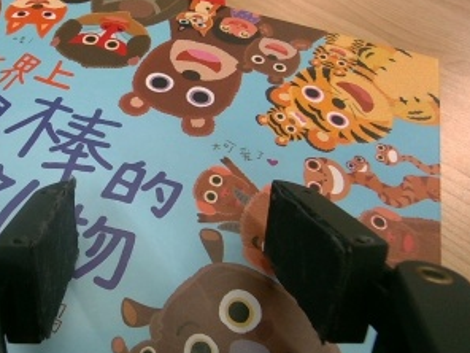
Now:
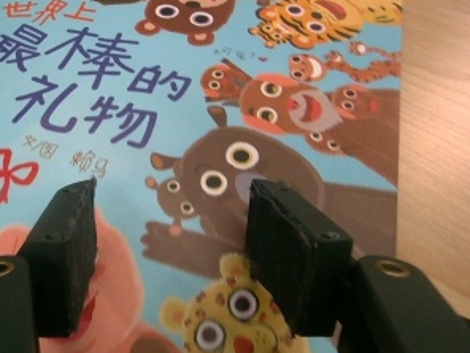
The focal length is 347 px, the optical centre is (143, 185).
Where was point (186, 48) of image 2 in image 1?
[179, 138]
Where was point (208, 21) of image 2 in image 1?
[208, 101]
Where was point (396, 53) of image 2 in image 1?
[434, 165]
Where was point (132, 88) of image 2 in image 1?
[107, 193]
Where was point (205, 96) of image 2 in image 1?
[198, 213]
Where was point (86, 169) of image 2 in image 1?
hidden
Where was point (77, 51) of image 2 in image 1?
[44, 132]
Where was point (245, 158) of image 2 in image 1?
[243, 315]
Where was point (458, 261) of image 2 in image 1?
out of view
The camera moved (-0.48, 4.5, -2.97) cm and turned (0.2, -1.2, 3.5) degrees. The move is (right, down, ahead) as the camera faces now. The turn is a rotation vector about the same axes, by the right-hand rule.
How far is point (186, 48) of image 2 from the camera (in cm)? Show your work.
In image 1: (179, 138)
Lens distortion: small
Corrected for the turn = (179, 138) rotated by (-0.2, 1.2, -3.5) degrees = (183, 137)
Shift in y = 137 - 48 = 89 px
Pixels from centre = 137 - 185 = -48 px
Depth = (focal length × move down - pixels from centre × move ahead) / shift = (347 × 4.5 - (-48) × (-2.97)) / 89 = (1561.5 - 142.56) / 89 = 1418.94 / 89 = 15.9 cm
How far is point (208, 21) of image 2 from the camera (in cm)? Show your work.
In image 1: (208, 101)
Lens distortion: small
Corrected for the turn = (208, 101) rotated by (-0.2, 1.2, -3.5) degrees = (210, 98)
Shift in y = 98 - 21 = 77 px
Pixels from centre = 98 - 185 = -87 px
Depth = (focal length × move down - pixels from centre × move ahead) / shift = (347 × 4.5 - (-87) × (-2.97)) / 77 = (1561.5 - 258.39) / 77 = 1303.11 / 77 = 16.9 cm
